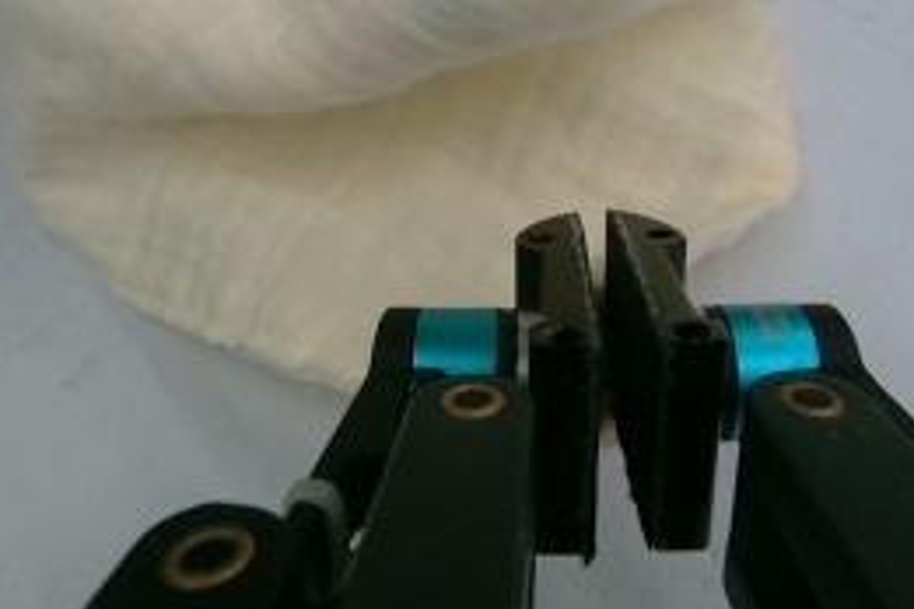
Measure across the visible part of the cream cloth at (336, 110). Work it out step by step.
Physical size ≈ 14.5 cm
Edges: (1, 110), (786, 110)
Size in pixels = 786 − 1 = 785 px
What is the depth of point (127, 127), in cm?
13.3
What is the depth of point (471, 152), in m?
0.139
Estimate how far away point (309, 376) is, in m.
0.123
